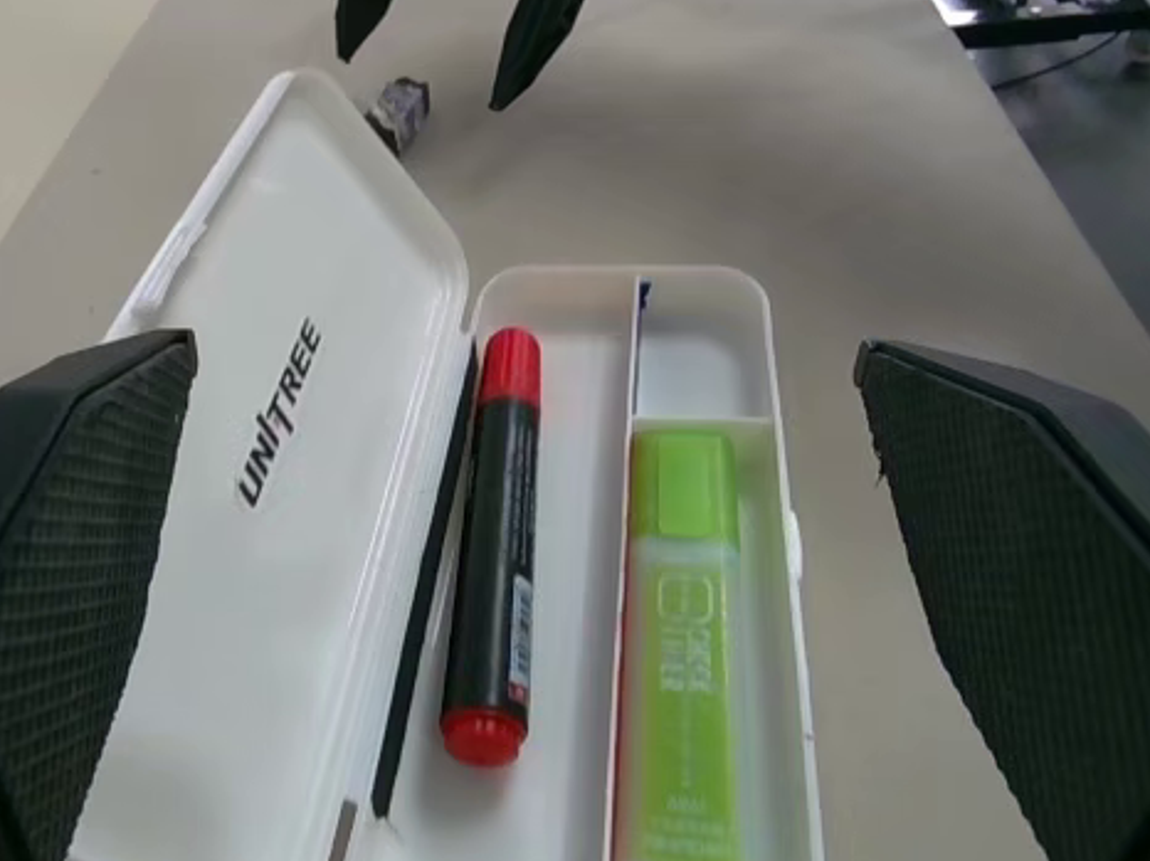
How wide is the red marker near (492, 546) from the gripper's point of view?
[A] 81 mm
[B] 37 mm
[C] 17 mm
[C] 17 mm
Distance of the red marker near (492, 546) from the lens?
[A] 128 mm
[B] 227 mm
[B] 227 mm
